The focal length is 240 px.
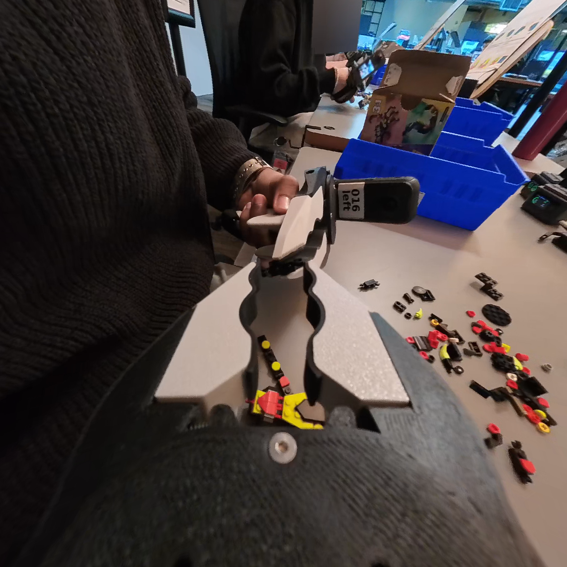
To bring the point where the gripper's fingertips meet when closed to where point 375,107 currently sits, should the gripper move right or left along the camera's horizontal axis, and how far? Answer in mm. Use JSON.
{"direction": "right", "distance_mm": 176}

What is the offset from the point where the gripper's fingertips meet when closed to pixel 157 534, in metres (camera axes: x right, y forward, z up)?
(-0.021, -0.114, -0.056)

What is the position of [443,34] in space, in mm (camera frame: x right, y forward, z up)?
(2741, 4078, 4265)

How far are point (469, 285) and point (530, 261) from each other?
0.16 meters

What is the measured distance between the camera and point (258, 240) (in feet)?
0.82

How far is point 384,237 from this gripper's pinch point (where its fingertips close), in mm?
308

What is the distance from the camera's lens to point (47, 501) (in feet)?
0.47

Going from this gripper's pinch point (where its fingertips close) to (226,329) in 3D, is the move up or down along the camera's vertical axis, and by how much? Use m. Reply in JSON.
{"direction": "down", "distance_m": 0.031}

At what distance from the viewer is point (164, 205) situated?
21.3 cm

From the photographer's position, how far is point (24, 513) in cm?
13.6

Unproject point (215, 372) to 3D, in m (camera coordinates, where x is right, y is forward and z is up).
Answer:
(-0.020, 0.070, -0.026)

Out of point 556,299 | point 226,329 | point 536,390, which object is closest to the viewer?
point 226,329

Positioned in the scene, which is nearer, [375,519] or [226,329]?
[375,519]

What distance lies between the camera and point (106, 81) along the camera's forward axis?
0.13 meters

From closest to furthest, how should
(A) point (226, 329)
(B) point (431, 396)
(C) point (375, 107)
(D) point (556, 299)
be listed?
(B) point (431, 396), (A) point (226, 329), (D) point (556, 299), (C) point (375, 107)

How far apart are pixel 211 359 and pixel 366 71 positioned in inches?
47.02

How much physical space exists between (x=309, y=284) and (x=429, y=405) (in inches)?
2.95

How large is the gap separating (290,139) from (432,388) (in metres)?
0.96

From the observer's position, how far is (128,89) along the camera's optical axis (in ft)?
0.49

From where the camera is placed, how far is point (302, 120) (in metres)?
0.90

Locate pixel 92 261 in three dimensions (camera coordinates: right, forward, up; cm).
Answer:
(-12.9, 16.1, 1.5)

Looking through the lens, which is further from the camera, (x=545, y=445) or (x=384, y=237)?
(x=384, y=237)

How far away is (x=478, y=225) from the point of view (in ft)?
1.42

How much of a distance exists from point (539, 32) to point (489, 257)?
939mm

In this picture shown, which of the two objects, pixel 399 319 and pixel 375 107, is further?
pixel 375 107

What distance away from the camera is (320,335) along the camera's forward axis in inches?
3.24

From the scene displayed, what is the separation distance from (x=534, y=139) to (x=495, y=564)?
1.05 m
